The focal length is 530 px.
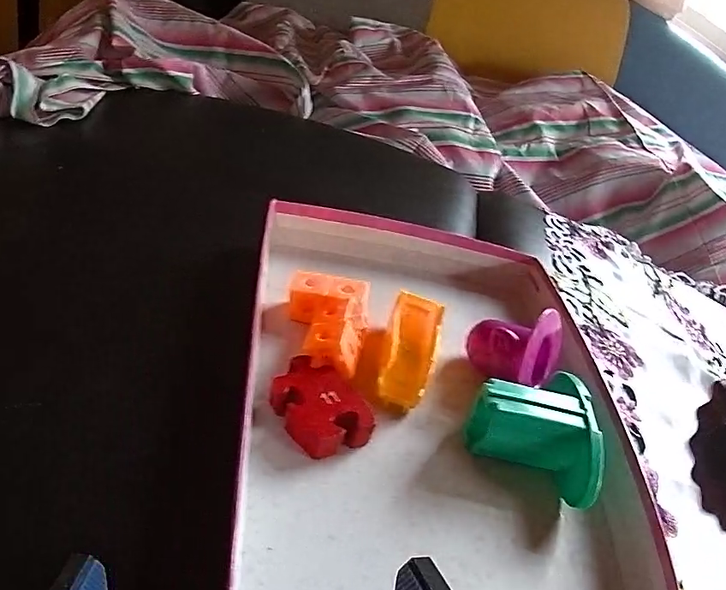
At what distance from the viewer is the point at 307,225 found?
1.064ft

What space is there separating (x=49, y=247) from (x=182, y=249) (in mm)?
86

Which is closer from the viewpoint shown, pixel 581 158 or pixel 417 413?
pixel 417 413

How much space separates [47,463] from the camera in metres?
0.176

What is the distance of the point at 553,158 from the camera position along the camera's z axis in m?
0.746

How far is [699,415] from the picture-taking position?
0.346 metres

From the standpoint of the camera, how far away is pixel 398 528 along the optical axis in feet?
0.633

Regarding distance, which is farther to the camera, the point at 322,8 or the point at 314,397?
the point at 322,8

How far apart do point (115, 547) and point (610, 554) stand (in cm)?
22.1

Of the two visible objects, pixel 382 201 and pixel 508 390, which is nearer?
pixel 508 390

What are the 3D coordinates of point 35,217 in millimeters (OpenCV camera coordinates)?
(-218, -65, 311)

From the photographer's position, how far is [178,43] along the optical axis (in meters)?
0.635

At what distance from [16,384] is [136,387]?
0.059 meters

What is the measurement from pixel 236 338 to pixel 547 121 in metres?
0.683

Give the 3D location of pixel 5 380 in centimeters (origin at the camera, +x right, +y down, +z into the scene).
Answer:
(-16.4, 3.3, 20.1)

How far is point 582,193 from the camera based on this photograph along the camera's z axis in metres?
0.710

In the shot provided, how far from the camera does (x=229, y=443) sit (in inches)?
8.31

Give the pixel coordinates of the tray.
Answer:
[246, 509]
